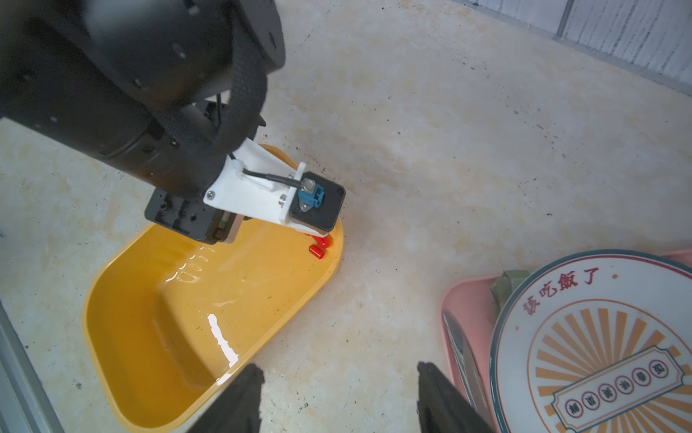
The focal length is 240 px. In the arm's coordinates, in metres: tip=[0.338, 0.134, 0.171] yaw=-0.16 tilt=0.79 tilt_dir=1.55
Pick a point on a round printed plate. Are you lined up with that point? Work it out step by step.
Round printed plate: at (592, 355)
Going straight down, the gripper lands at: (364, 334)
Error right in the picture ≈ 0.191 m
Error up in the picture ≈ -0.011 m
Picture right, in the arm's axes = (cos(yaw), sin(yaw)) = (cos(-0.16), sin(-0.16)) = (0.987, -0.159)
Picture up, in the arm's axes = (-sin(yaw), cos(yaw)) = (0.159, 0.987)
Move = error right × picture right + error up × picture up = 0.191 × (0.987, -0.159) + (-0.011) × (0.159, 0.987) = (0.187, -0.041) m
New position = tip + move = (0.338, 0.134) + (0.187, -0.041) = (0.525, 0.093) m
Distance to move = √(0.187² + (-0.041)²) = 0.191 m
Lined up (within 0.02 m)? 0.191 ≥ 0.02, so no
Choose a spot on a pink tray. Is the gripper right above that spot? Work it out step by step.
Pink tray: at (467, 301)
Going straight down, the gripper lands at: (364, 334)
Error right in the picture ≈ 0.100 m
Error up in the picture ≈ 0.030 m
Picture right, in the arm's axes = (cos(yaw), sin(yaw)) = (cos(-0.16), sin(-0.16)) = (0.987, -0.159)
Picture up, in the arm's axes = (-sin(yaw), cos(yaw)) = (0.159, 0.987)
Move = error right × picture right + error up × picture up = 0.100 × (0.987, -0.159) + 0.030 × (0.159, 0.987) = (0.103, 0.014) m
New position = tip + move = (0.338, 0.134) + (0.103, 0.014) = (0.441, 0.148) m
Distance to move = √(0.103² + 0.014²) = 0.104 m
Lined up (within 0.02 m)? 0.104 ≥ 0.02, so no
